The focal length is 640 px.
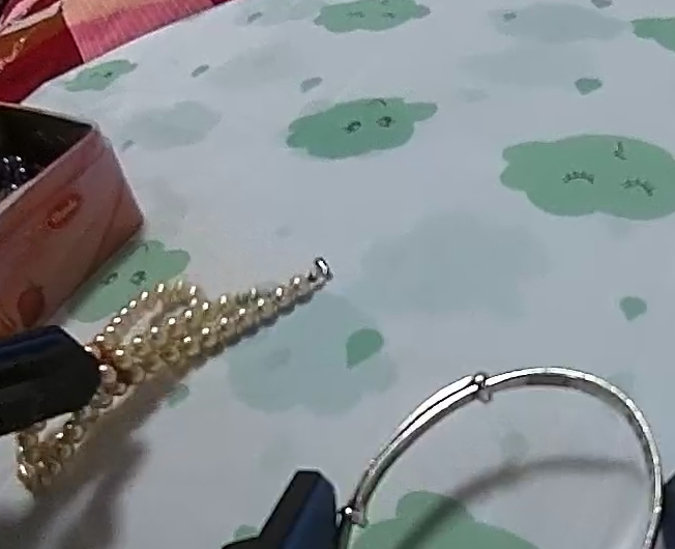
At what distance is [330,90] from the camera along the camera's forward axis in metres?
0.293

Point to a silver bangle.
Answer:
[563, 377]

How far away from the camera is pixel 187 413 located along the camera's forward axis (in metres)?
0.181

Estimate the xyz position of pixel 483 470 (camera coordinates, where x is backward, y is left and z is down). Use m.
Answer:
(-0.140, -0.033, 0.046)

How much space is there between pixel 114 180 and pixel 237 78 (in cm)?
11.7

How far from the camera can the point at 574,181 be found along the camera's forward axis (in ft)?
0.659

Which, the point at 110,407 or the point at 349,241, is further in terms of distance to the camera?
the point at 349,241

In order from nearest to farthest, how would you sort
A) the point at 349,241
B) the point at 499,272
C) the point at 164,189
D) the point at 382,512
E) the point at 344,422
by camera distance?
the point at 382,512
the point at 344,422
the point at 499,272
the point at 349,241
the point at 164,189

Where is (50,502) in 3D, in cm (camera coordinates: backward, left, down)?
(-17.2, 9.1, 6.6)

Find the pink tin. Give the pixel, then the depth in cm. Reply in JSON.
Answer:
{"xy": [87, 204], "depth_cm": 24.0}

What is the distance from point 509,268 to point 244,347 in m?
0.084

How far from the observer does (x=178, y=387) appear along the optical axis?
189 millimetres

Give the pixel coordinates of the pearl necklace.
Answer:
[201, 318]

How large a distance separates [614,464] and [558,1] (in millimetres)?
260

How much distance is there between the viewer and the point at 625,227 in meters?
0.180

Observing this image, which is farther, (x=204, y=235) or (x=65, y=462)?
(x=204, y=235)

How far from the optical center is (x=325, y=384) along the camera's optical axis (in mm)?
173

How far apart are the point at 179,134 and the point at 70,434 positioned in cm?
17.3

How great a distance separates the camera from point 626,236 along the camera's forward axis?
0.177m

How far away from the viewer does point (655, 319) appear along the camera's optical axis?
0.153 meters
